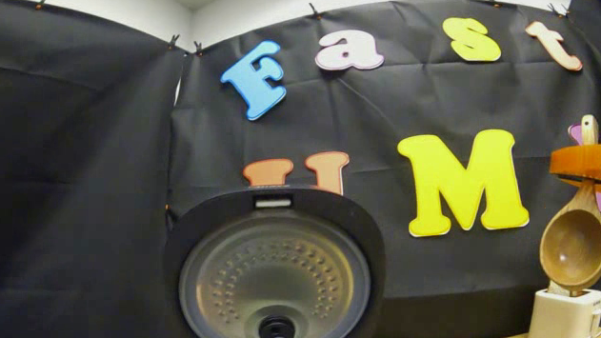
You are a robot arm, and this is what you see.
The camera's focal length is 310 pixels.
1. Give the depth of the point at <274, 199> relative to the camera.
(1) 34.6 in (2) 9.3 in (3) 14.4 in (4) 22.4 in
2
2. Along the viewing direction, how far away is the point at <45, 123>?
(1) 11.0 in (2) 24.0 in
2
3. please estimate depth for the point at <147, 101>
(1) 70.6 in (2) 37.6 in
2
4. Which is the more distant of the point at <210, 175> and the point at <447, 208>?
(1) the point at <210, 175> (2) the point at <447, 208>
1
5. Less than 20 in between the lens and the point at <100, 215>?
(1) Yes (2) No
2
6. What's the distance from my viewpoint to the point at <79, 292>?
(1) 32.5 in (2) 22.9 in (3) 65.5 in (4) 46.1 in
2
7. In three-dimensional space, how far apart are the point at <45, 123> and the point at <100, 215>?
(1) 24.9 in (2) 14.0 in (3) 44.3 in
2
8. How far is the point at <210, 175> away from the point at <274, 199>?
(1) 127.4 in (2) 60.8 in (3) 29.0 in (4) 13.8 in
3
